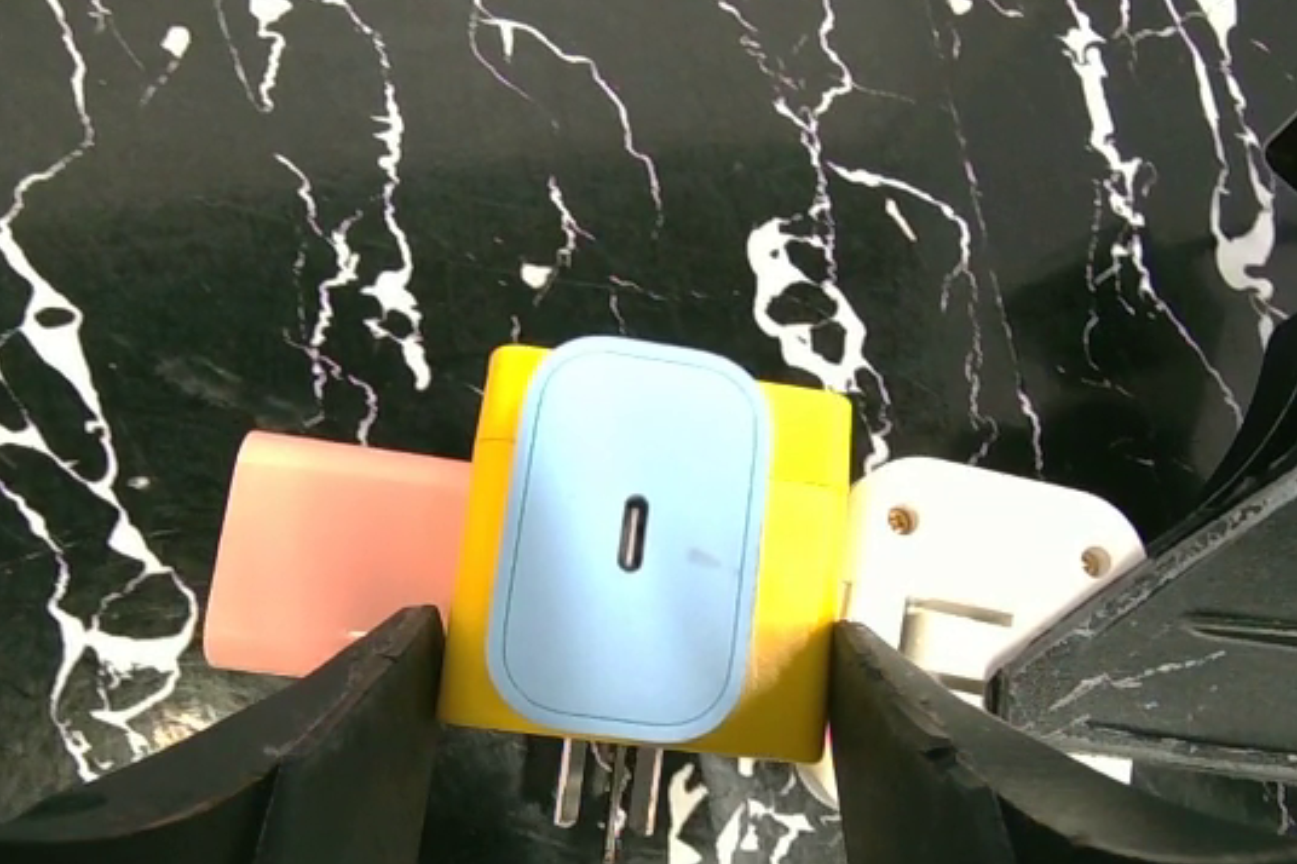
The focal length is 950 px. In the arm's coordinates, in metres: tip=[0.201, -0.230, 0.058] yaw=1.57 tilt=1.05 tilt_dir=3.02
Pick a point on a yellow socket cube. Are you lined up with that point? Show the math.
Yellow socket cube: pixel (802, 606)
Spot straight below the gripper: (634, 651)
Error right in the image ≈ 0.023 m
Error up in the image ≈ 0.006 m
Image right, in the arm's axes = (cos(yaw), sin(yaw)) = (cos(1.57), sin(1.57)) = (0.001, 1.000)
Image up, in the arm's axes = (-sin(yaw), cos(yaw)) = (-1.000, 0.001)
Move = error right × image right + error up × image up = 0.023 × (0.001, 1.000) + 0.006 × (-1.000, 0.001) = (-0.006, 0.023) m
New position = tip + move = (0.201, -0.230) + (-0.006, 0.023) = (0.195, -0.207) m
Distance to move = √((-0.006)² + 0.023²) = 0.024 m
Lined up (within 0.02 m)? 0.024 ≥ 0.02, so no
